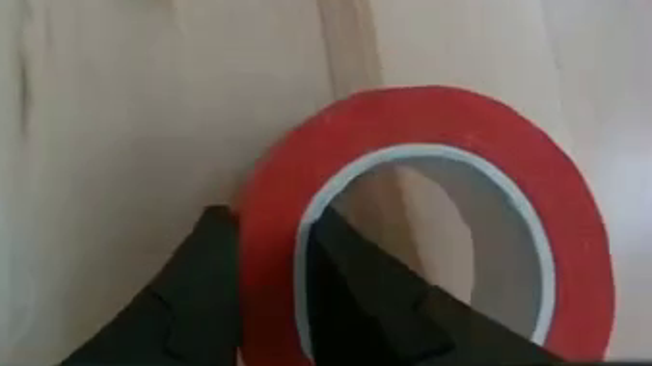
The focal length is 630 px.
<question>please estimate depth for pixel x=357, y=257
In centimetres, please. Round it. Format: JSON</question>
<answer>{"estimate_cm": 9}</answer>
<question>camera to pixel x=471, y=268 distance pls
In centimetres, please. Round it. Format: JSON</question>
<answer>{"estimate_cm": 14}</answer>
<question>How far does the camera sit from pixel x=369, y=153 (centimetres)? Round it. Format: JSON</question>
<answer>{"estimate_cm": 11}</answer>
